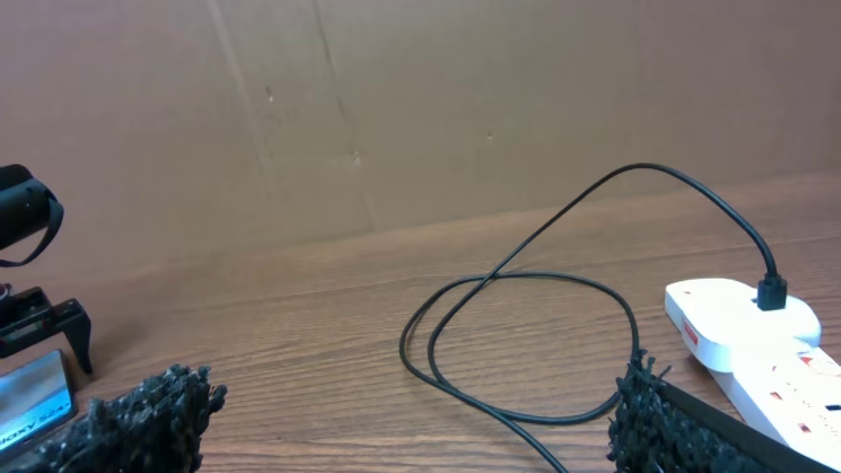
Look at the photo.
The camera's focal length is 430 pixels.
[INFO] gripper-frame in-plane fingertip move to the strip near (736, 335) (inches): 8 right and 4 down
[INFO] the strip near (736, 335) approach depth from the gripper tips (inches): 6
